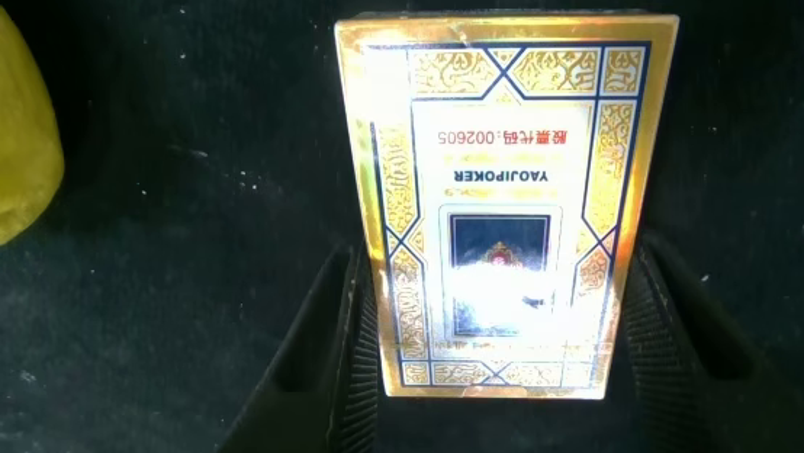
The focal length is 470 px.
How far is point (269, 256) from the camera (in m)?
0.123
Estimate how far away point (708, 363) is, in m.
0.086
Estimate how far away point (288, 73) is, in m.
0.100
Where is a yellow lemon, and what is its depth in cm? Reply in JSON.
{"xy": [22, 143], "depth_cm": 8.9}
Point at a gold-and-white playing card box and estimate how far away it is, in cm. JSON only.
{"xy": [499, 128], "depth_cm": 9.2}
